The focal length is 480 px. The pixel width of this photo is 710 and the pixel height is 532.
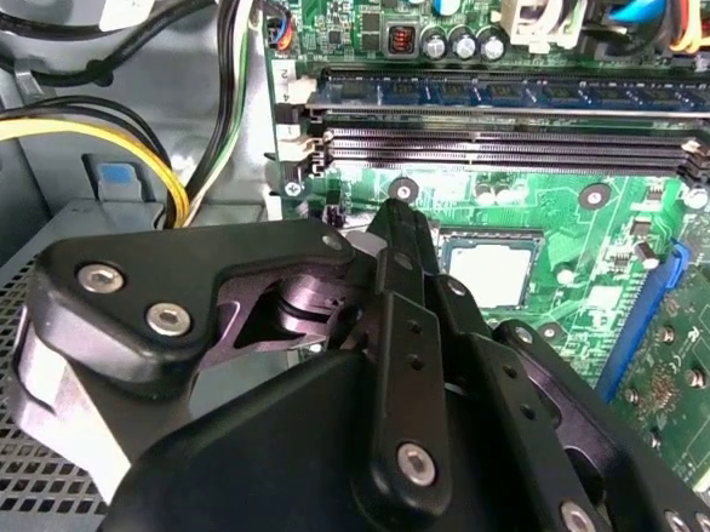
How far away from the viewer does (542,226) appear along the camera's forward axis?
7.64 inches

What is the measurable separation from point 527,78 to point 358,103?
58 millimetres

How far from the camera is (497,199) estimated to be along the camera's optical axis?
181 millimetres

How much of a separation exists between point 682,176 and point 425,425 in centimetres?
15.6

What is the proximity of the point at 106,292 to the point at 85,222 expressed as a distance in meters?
0.15

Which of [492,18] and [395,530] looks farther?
[492,18]

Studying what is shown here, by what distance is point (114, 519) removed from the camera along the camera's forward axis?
5.0cm

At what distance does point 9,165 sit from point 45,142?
0.055 ft

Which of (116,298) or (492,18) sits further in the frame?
(492,18)

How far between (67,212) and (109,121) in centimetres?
9.6

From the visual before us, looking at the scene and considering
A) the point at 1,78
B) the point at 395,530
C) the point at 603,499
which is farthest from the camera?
the point at 1,78

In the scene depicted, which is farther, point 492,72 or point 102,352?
point 492,72

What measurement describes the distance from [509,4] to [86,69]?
0.15 metres

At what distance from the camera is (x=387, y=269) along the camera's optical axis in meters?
0.11

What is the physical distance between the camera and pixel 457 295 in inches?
4.84

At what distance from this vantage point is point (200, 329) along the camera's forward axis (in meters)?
0.07

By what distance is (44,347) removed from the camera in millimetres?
70

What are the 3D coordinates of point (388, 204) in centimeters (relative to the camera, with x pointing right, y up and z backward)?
(1.1, 2.0, -15.7)

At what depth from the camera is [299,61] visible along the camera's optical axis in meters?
0.16

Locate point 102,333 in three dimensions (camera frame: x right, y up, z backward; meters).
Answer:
(-0.034, -0.009, -0.066)

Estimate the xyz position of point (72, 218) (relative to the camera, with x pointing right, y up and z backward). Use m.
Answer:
(-0.116, 0.020, -0.198)

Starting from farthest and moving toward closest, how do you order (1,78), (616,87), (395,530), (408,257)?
(1,78)
(616,87)
(408,257)
(395,530)

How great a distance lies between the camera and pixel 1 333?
0.482 ft
